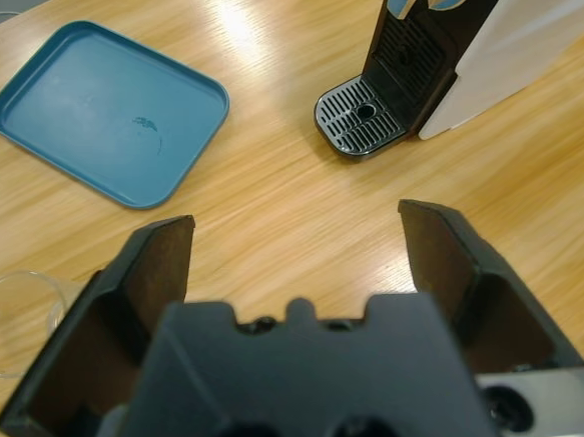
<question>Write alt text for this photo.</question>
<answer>A dark two-fingered gripper hovers over a wooden table with a blue tray, a clear container and what looks like a coffee machine.</answer>
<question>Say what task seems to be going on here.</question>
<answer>Possibly tabletop pick-and-place, perhaps making coffee</answer>
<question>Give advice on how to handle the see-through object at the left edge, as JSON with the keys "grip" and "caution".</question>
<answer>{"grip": "close the fingers gently around its sides", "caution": "it may be breakable, so avoid squeezing hard or knocking it over"}</answer>
<question>Is pixel <558, 280> at a shallower depth than pixel <242, 361>? (yes/no)</question>
<answer>no</answer>
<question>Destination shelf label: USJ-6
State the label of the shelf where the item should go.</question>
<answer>USJ-6</answer>
<question>From the camera, how far is pixel <549, 295>? (in centimeters)</question>
<answer>approx. 28.7 cm</answer>
<question>Distance of the blue tray at pixel <105, 110> from the lens? (in centimeters)</question>
<answer>approx. 34.1 cm</answer>
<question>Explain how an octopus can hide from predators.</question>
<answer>An octopus can change the colour and texture of its skin to blend in with its surroundings.</answer>
